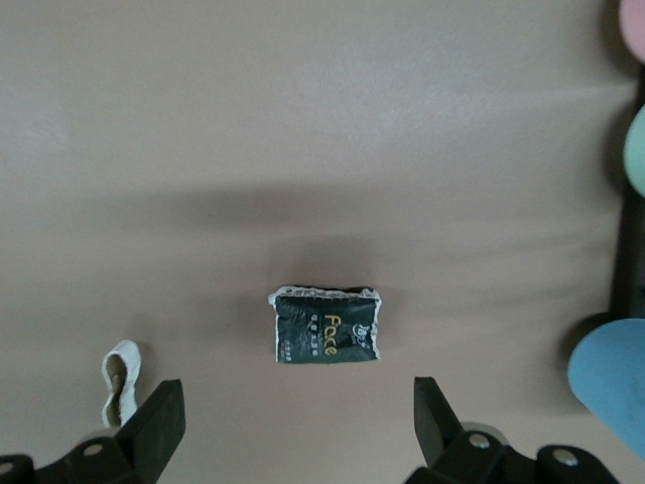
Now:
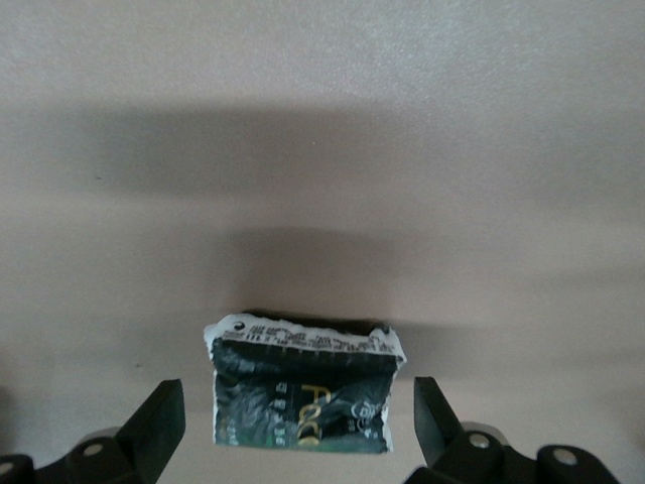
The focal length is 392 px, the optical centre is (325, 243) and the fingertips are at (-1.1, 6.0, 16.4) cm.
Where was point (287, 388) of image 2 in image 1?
[317, 318]
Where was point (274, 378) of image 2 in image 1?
[310, 314]
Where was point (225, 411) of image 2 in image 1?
[283, 338]
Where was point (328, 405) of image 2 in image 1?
[339, 327]
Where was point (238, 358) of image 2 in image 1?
[289, 305]
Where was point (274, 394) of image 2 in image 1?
[311, 322]
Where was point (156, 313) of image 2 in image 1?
[240, 290]
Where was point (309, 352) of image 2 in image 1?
[328, 299]
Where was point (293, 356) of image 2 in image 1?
[319, 302]
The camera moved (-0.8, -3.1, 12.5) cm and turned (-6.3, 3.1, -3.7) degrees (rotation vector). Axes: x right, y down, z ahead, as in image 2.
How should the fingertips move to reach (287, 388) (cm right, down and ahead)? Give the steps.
In image 1: (317, 318)
Lens distortion: small
Corrected for the turn = (317, 318) rotated by (6.3, -3.1, 3.7) degrees = (293, 273)
Disparity in y = 273 - 388 = -115 px
Pixels from centre = 273 - 243 = 30 px
Depth = (focal length * move down - pixels from centre * move ahead) / disparity = (392 * (-3.1) - 30 * 12.5) / (-115) = (-1215.2 - 375) / (-115) = -1590.2 / (-115) = 13.8 cm
Right of the camera = (x - centre x) * depth / focal length = (287 - 325) * 13.8 / 392 = -1.3 cm
Down from the camera = (y - centre y) * depth / focal length = (388 - 243) * 13.8 / 392 = 5.1 cm
From the fingertips = (right, down, depth) - fingertips = (-1.3, 5.1, 13.8) - (-1.1, 6.0, 16.4) = (-0.2, -0.9, -2.6) cm
Between the fingers? maybe
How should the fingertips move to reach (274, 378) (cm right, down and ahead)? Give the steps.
In image 1: (310, 314)
Lens distortion: small
Corrected for the turn = (310, 314) rotated by (6.3, -3.1, 3.7) degrees = (286, 269)
Disparity in y = 269 - 378 = -109 px
Pixels from centre = 269 - 243 = 26 px
Depth = (focal length * move down - pixels from centre * move ahead) / disparity = (392 * (-3.1) - 26 * 12.5) / (-109) = (-1215.2 - 325) / (-109) = -1540.2 / (-109) = 14.1 cm
Right of the camera = (x - centre x) * depth / focal length = (274 - 325) * 14.1 / 392 = -1.8 cm
Down from the camera = (y - centre y) * depth / focal length = (378 - 243) * 14.1 / 392 = 4.9 cm
From the fingertips = (right, down, depth) - fingertips = (-1.8, 4.9, 14.1) - (-1.1, 6.0, 16.4) = (-0.7, -1.1, -2.3) cm
Between the fingers? maybe
